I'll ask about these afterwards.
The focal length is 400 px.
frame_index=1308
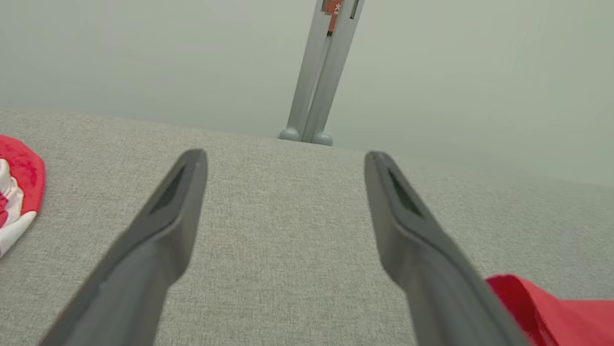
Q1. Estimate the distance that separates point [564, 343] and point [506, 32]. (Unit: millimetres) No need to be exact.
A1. 660

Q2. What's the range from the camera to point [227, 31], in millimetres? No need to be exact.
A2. 651

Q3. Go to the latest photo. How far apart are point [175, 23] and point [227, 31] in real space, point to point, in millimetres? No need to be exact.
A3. 88

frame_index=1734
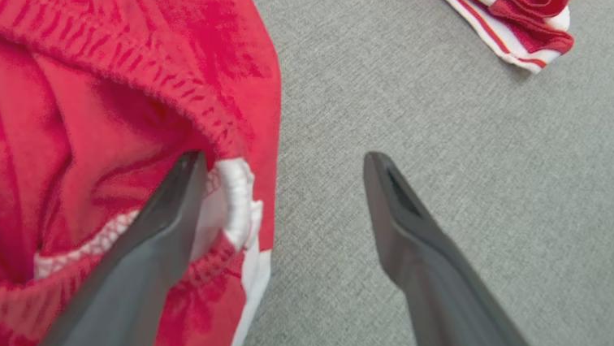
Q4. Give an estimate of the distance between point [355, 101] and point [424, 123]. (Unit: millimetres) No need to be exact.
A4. 36

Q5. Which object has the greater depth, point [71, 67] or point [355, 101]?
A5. point [355, 101]

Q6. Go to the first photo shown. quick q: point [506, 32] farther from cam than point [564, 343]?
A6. yes

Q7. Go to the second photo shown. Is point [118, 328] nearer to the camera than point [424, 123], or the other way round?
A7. point [118, 328]

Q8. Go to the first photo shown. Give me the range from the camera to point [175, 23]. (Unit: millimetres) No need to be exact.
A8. 629

